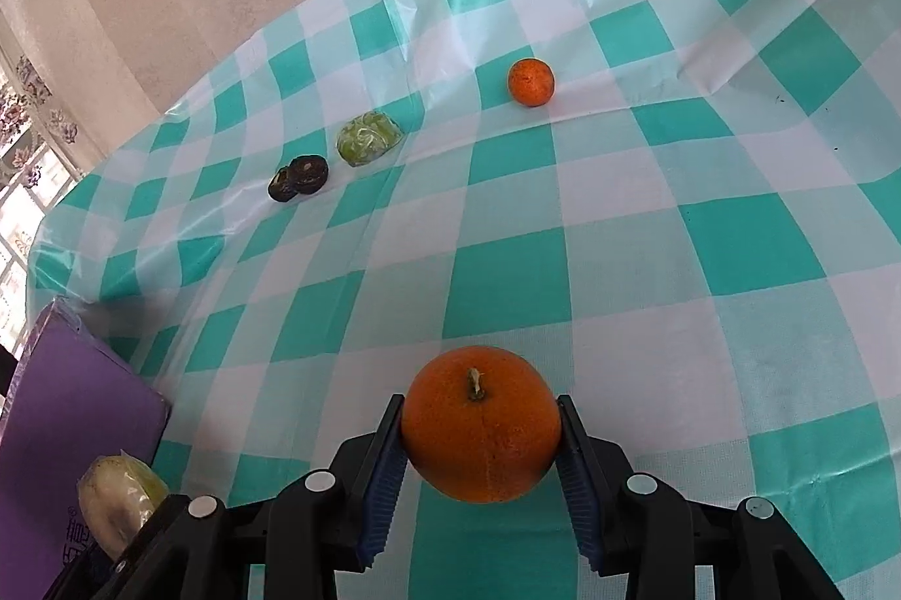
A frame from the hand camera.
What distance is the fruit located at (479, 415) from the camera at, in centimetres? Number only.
9.4
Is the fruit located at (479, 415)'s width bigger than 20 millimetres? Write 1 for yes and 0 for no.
1
